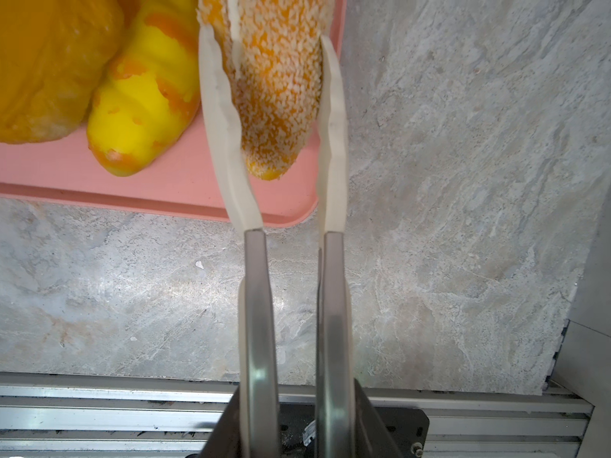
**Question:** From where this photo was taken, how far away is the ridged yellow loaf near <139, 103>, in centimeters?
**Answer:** approximately 15.7 cm

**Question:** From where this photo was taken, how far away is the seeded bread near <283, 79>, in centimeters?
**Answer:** approximately 10.8 cm

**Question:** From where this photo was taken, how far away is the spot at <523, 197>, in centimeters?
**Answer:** approximately 25.4 cm

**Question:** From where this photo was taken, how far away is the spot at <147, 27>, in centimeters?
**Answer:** approximately 15.2 cm

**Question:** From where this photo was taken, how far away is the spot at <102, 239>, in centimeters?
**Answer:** approximately 19.8 cm

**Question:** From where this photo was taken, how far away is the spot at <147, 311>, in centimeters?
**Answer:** approximately 21.0 cm

